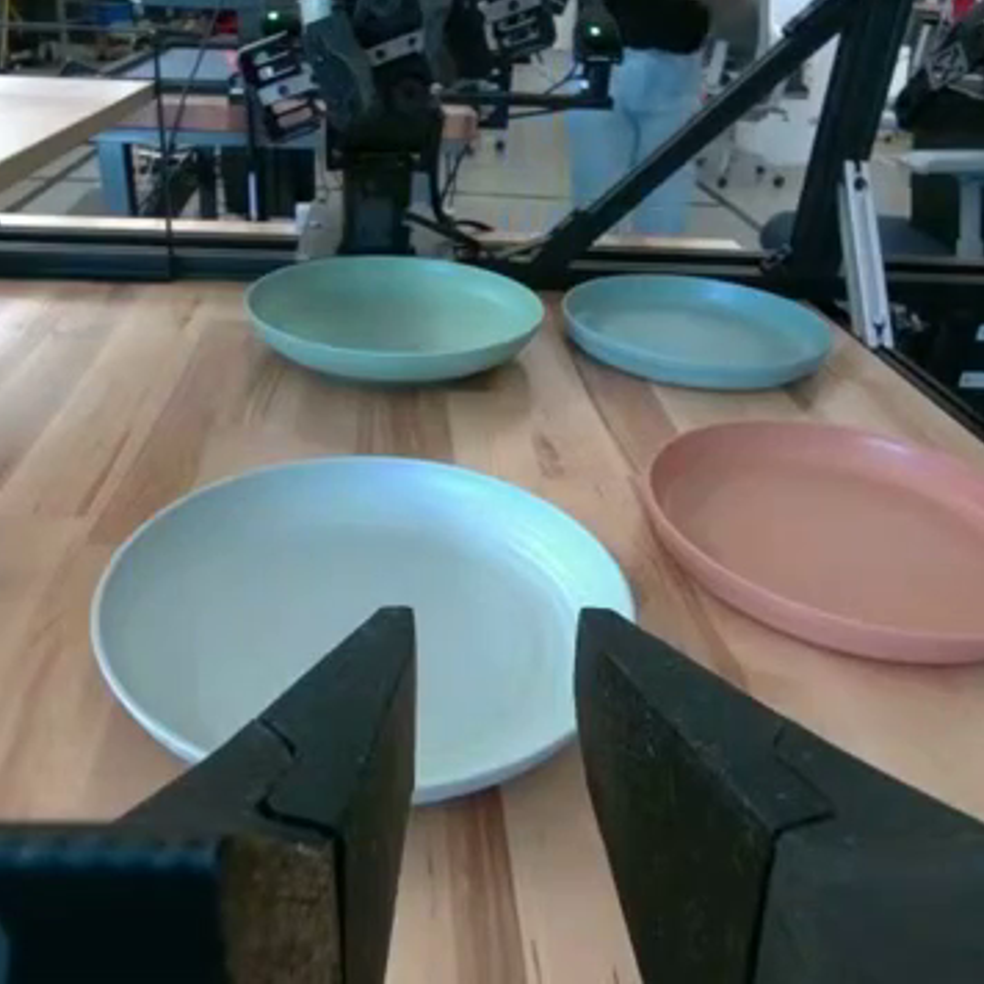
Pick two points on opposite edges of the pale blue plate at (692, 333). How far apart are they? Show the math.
Physical span ≈ 18.7 cm
Opposite edges: (570, 333), (830, 333)
Apparent span = 830 - 570 = 260 px
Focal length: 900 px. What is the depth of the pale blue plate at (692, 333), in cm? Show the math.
Depth = focal length · physical span / apparent span = 900 · 18.7 / 260 = 64.7 cm
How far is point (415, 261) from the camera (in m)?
0.676
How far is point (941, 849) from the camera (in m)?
0.045
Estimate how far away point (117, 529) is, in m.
0.413
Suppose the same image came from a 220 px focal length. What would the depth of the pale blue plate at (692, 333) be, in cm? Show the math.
Depth = focal length · physical span / apparent span = 220 · 18.7 / 260 = 15.8 cm
